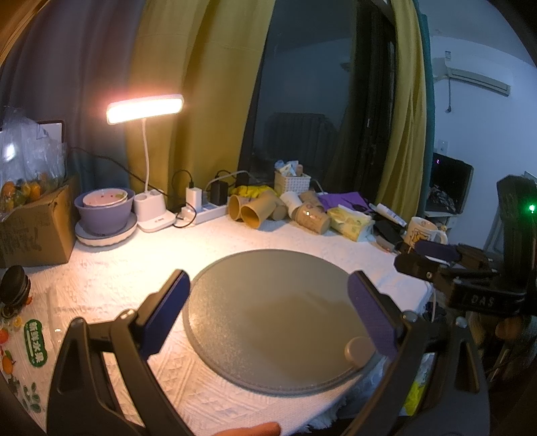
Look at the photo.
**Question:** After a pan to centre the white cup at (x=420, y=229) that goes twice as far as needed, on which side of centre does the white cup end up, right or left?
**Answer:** left

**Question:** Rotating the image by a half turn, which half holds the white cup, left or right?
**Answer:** left

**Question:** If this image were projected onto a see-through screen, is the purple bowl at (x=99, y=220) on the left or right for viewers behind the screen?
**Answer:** right

